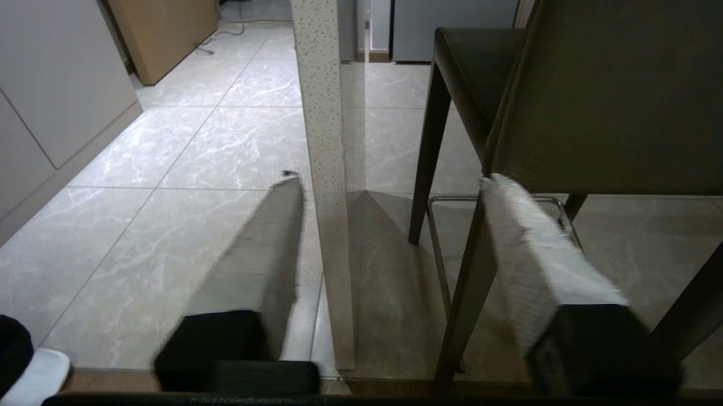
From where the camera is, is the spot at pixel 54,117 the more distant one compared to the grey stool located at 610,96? yes
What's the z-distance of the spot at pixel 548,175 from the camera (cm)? about 34.5 cm
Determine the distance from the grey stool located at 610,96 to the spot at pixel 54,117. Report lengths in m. about 1.476 m
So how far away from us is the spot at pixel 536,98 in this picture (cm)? about 29.6 cm
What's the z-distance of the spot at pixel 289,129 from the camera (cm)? about 147.3 cm
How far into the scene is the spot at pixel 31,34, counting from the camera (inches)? about 42.6 in
